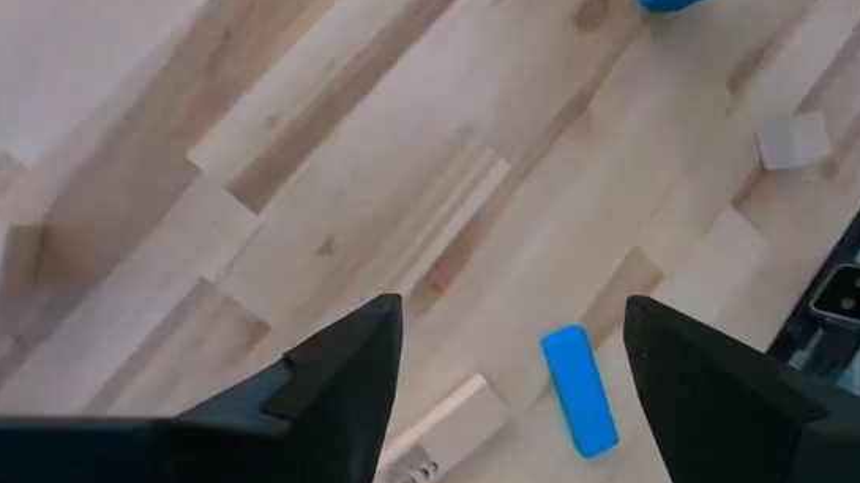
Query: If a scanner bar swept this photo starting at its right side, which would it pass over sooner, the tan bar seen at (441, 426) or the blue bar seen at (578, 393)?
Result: the blue bar
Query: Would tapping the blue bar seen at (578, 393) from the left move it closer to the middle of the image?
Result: no
